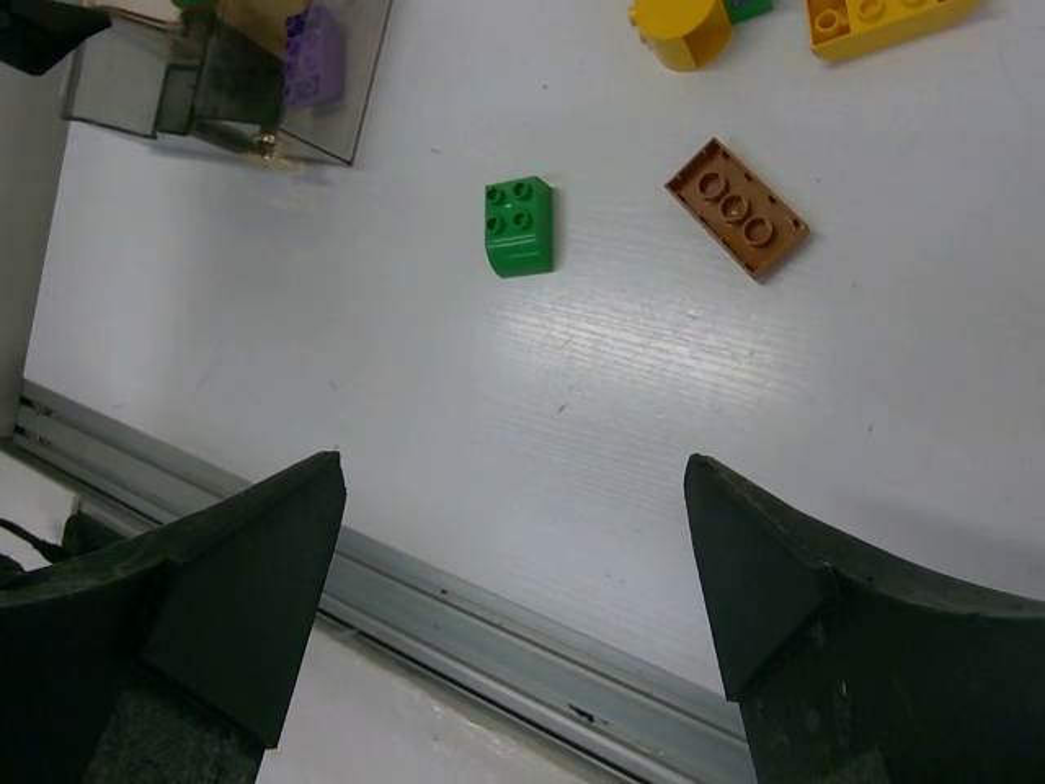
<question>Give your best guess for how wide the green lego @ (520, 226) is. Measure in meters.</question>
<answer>0.036 meters</answer>
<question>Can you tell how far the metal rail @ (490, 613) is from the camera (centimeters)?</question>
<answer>35.8 centimeters</answer>
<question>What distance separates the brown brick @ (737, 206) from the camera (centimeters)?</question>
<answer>29.6 centimeters</answer>
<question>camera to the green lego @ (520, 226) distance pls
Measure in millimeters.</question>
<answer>329 millimeters</answer>
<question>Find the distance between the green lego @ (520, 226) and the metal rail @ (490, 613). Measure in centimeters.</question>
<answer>21.2 centimeters</answer>
